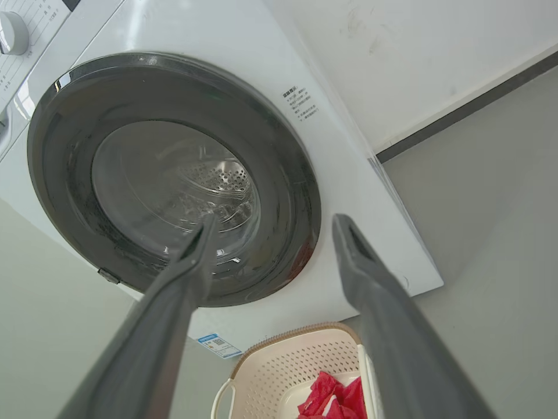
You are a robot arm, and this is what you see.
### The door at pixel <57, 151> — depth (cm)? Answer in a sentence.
In this image, the depth of the door at pixel <57, 151> is roughly 43.1 centimetres.

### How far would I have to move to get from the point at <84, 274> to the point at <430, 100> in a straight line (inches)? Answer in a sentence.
The estimated distance from the point at <430, 100> to the point at <84, 274> is 58.3 inches.

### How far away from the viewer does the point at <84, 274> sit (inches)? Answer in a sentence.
The point at <84, 274> is at a depth of 46.5 inches.

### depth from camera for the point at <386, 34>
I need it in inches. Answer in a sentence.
The point at <386, 34> lies at roughly 33.4 inches from the camera.

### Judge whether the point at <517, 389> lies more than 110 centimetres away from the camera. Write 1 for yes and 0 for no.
0

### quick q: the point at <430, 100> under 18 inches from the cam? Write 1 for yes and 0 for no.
0

